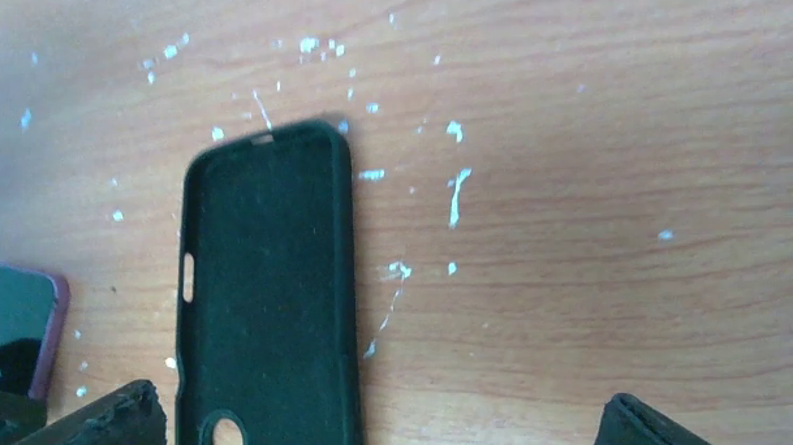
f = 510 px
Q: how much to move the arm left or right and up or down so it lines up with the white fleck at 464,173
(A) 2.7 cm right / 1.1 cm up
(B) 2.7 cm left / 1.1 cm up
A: (A)
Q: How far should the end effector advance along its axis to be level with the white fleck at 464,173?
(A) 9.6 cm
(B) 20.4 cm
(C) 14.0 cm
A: (A)
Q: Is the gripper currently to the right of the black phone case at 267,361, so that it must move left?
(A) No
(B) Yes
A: (B)
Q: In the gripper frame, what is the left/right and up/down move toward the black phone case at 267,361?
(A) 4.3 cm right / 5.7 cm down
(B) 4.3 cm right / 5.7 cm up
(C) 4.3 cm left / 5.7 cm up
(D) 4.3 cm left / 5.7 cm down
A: (D)
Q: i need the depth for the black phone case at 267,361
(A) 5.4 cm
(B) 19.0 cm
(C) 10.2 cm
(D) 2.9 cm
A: (B)
